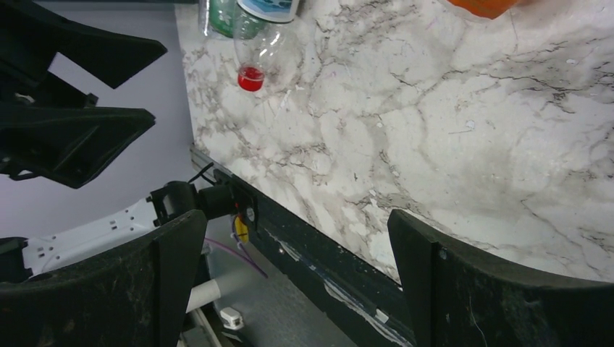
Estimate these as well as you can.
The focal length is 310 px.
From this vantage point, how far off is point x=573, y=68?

Depth: 163 mm.

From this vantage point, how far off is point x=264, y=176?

Depth: 502 mm.

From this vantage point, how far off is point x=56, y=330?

Depth: 60 mm.

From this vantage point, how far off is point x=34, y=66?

Depth: 250 mm.

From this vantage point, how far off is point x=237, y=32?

Depth: 339 mm.

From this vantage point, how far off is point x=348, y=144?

Depth: 321 mm.

